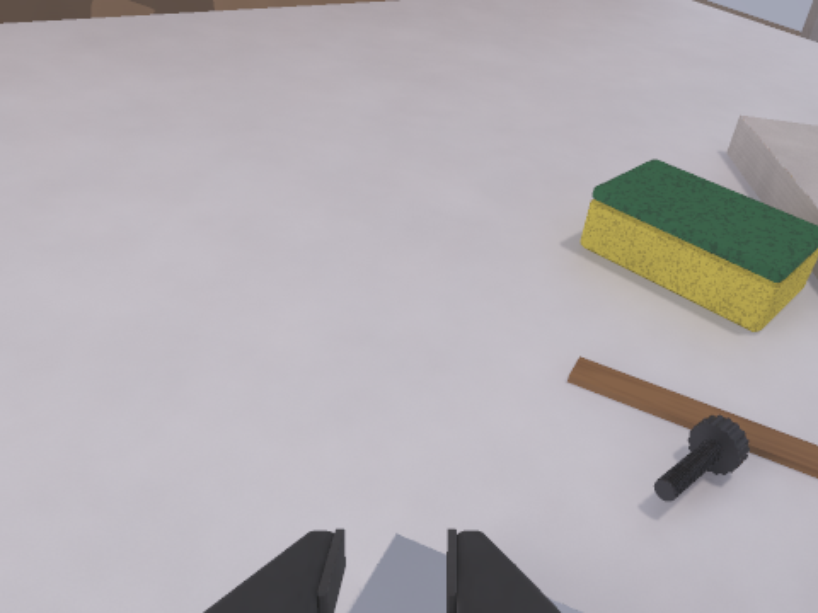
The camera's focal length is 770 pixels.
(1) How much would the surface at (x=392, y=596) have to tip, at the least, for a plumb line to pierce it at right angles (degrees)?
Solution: 0
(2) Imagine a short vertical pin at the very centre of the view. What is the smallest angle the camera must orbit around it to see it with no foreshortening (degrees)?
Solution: 35
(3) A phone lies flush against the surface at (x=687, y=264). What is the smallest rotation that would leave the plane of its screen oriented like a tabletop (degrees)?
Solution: 90
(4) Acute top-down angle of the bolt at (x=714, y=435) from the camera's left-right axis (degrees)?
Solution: 41
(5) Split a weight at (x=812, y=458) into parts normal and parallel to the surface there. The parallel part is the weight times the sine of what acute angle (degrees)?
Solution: 1
